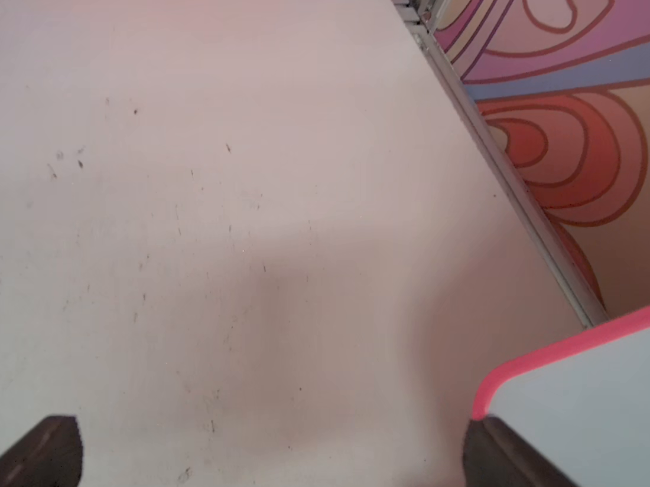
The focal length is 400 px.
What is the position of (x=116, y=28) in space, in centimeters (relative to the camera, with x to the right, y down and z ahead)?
(-17.7, -17.0, 30.6)

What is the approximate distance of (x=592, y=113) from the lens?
1.056ft

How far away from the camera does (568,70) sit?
0.33 meters

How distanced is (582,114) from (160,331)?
342 millimetres

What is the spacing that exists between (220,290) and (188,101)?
14.7 cm

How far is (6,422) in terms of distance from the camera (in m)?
0.17

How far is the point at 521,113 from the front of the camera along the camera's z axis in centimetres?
37.9

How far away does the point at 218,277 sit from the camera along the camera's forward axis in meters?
0.23

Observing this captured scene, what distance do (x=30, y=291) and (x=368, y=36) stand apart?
34.6 centimetres

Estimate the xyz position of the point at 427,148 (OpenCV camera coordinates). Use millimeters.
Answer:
(80, -73, 328)

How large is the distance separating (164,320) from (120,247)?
5.1cm

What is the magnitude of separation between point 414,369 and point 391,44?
0.29 meters

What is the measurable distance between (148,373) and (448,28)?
0.44 m

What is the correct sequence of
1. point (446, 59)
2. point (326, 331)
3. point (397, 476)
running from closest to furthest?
point (397, 476)
point (326, 331)
point (446, 59)

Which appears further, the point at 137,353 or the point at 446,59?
the point at 446,59

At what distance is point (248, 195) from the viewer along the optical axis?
0.27m

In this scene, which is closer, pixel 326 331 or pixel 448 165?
pixel 326 331

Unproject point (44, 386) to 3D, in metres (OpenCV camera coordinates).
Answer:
(-0.137, 0.065, 0.183)

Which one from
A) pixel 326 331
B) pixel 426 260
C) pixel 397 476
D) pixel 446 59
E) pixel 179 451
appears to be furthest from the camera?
pixel 446 59

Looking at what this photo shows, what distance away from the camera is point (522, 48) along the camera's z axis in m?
0.37

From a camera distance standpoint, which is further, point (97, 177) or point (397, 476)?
point (97, 177)

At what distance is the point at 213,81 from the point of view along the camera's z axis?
30.6 centimetres

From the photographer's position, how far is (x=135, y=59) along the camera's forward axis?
29.5 centimetres
